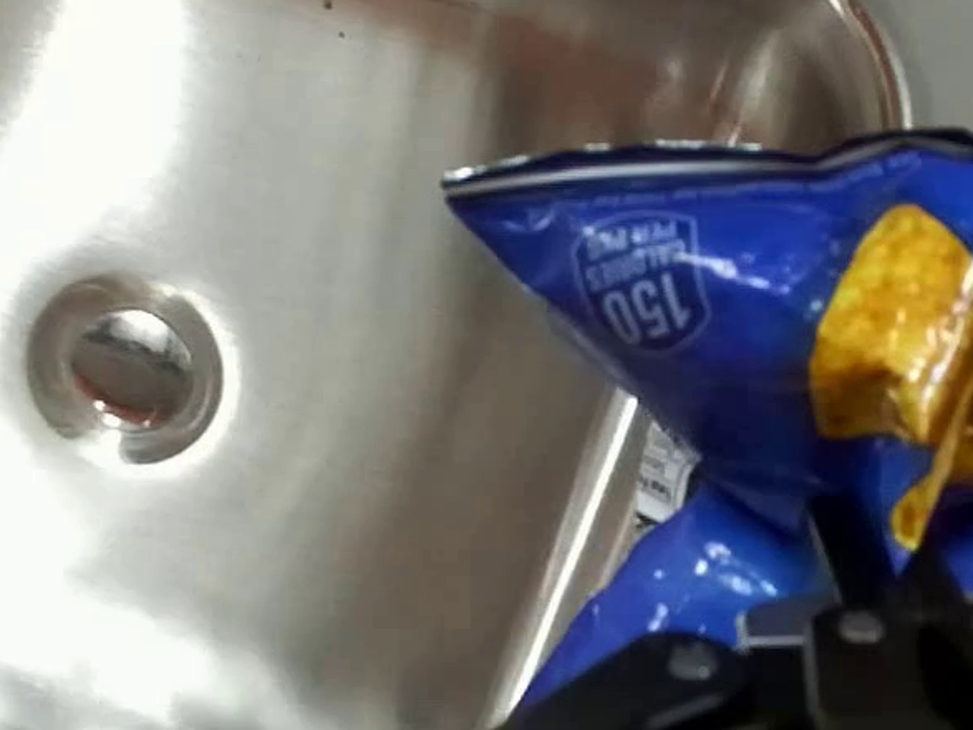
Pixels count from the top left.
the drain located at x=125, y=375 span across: 6.5 cm.
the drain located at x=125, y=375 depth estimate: 41.0 cm.
